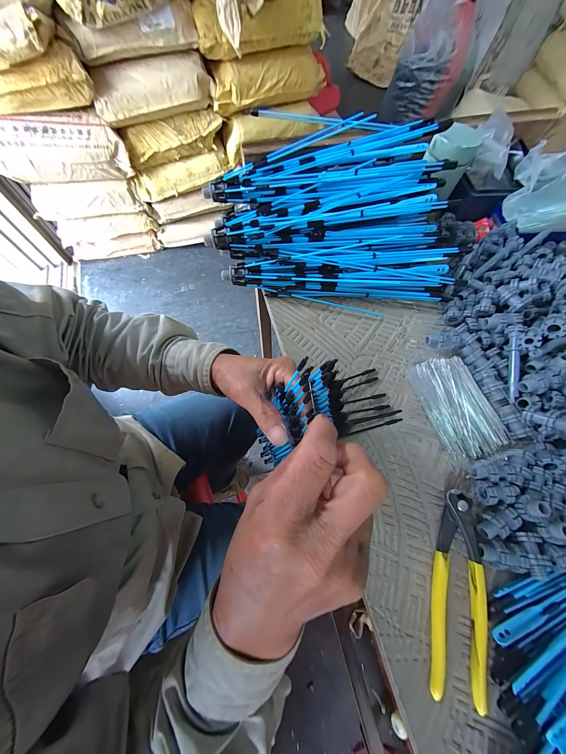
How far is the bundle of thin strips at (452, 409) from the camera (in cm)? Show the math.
Edges: (428, 359), (486, 456)
True size parallel to the image plane: about 14.1 cm
Size in the image = sqrt((486 - 428)^2 + (456 - 359)^2) = 113 px
Focal length: about 260 px
Distance from the camera = focal length * true size / size in the image = 260 * 14.1 / 113 = 32.4 cm
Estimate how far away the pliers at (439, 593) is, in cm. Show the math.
Edges: (471, 503), (471, 698)
True size parallel to the image plane: about 18.6 cm
Size in the image = 698 - 503 = 195 px
Distance from the camera = focal length * true size / size in the image = 260 * 18.6 / 195 = 24.8 cm
